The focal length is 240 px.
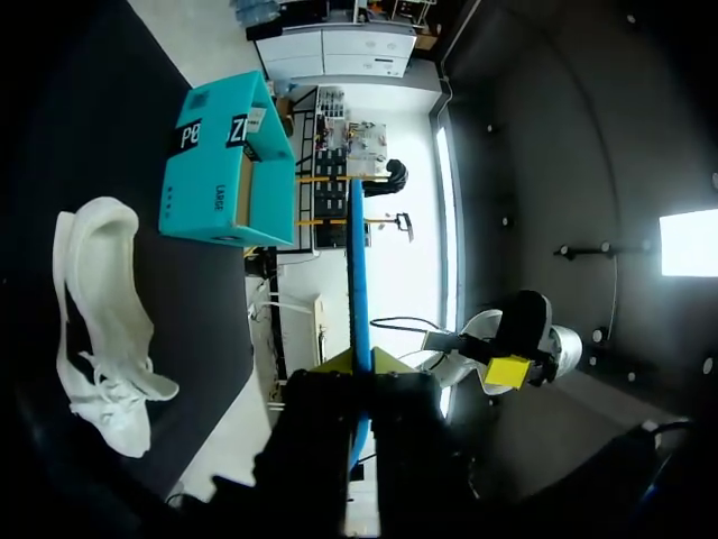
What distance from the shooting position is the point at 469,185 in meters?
3.09

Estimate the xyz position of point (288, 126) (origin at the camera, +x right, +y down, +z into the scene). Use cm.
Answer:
(-102.9, -188.2, 272.5)

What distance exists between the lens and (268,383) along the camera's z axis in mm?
2608

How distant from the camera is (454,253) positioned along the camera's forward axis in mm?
3005

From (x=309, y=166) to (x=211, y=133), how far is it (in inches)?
113.54

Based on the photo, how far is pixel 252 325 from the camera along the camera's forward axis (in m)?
2.40

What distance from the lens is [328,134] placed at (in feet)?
9.40

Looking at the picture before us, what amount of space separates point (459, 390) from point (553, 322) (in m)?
1.78

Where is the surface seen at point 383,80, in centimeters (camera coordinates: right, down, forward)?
(26.3, -254.1, 254.2)

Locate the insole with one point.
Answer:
(359, 271)

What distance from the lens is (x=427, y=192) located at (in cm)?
334.5

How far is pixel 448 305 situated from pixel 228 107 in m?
3.24

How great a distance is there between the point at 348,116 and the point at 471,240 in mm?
2667

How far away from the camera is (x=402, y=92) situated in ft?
9.04

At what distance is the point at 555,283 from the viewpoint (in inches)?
82.92

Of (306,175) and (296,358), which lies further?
(296,358)

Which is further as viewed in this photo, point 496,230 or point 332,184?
point 496,230
